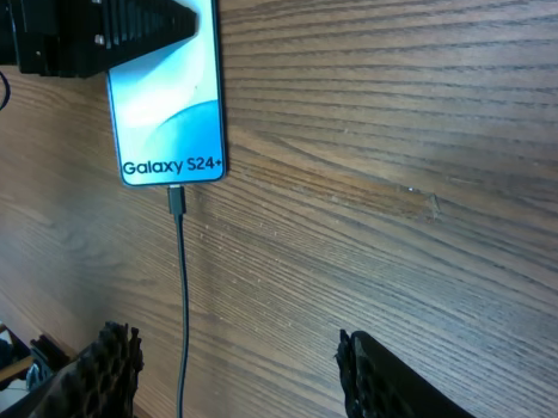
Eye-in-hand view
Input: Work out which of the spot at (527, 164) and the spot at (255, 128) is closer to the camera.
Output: the spot at (527, 164)
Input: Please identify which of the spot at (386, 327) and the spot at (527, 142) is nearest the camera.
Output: the spot at (527, 142)
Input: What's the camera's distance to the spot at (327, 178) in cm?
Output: about 24.2 centimetres
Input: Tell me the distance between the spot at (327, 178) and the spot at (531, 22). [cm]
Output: about 12.1 centimetres
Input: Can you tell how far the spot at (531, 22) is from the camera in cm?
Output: about 17.4 centimetres
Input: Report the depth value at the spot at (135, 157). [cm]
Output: about 27.0 centimetres
